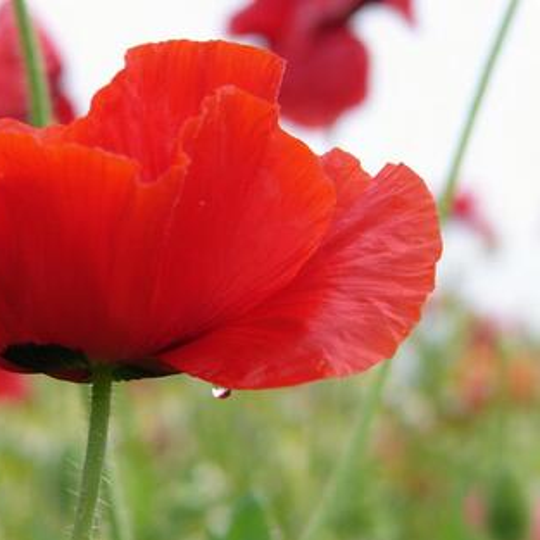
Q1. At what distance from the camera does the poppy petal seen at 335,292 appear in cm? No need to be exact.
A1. 29 cm

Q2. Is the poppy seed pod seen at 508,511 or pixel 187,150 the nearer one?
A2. pixel 187,150

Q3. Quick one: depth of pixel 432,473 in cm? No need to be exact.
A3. 79 cm

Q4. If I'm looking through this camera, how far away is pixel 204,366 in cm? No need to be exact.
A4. 28 cm

